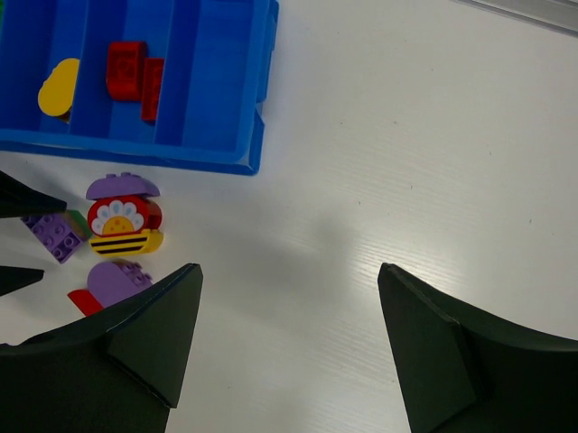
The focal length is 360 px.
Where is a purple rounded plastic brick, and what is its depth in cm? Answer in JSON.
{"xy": [127, 184], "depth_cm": 34.8}
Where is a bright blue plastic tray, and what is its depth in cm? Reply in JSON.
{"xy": [215, 44], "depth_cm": 37.6}
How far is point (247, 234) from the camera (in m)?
0.366
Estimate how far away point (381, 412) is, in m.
0.347
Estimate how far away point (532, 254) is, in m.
0.345
